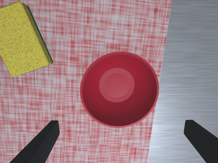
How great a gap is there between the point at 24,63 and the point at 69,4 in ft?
0.36

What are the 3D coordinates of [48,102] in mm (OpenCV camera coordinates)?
(-105, 36, 246)

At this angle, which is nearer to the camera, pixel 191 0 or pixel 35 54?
pixel 35 54

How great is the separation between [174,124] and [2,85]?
0.31m

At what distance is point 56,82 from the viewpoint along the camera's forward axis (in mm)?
240

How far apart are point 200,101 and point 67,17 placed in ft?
0.90

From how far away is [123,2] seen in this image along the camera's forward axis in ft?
0.72

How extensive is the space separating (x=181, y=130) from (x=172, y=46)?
0.16 meters

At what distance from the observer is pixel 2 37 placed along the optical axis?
197 mm

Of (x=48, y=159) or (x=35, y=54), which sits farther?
(x=48, y=159)

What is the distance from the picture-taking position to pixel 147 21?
0.23 meters

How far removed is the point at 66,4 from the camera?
0.706 ft

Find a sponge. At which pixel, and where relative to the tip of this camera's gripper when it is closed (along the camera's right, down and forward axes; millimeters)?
[21,40], offset (-133, -93, 88)

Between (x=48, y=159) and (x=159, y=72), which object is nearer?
(x=159, y=72)

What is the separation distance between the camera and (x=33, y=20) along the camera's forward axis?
8.25 inches

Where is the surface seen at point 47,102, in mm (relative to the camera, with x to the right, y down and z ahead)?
(-107, 36, 246)

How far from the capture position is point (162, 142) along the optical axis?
0.28 metres

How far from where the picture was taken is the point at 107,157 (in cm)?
27.7

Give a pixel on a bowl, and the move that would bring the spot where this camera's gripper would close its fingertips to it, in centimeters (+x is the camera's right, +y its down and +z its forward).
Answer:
(119, 89), offset (0.8, -2.1, 13.3)
